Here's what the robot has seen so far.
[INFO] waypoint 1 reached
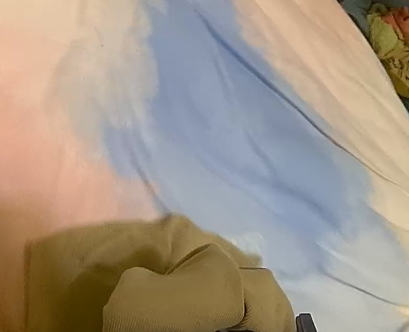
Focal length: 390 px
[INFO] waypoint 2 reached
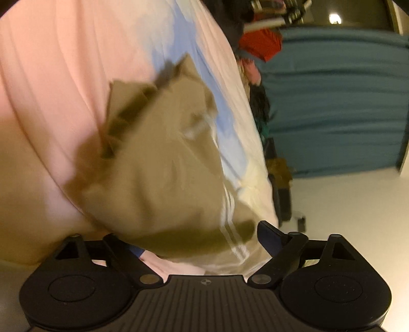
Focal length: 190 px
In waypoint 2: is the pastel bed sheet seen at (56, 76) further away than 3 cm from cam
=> yep
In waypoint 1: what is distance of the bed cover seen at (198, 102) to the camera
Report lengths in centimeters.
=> The camera is 26 cm from the bed cover seen at (198, 102).
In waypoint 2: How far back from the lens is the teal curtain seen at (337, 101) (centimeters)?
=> I'd estimate 134 cm.
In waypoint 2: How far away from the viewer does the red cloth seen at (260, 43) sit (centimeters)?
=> Approximately 96 cm.
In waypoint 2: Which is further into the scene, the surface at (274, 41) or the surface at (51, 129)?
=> The surface at (274, 41) lies farther out.
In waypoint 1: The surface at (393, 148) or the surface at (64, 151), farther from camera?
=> The more distant is the surface at (393, 148).
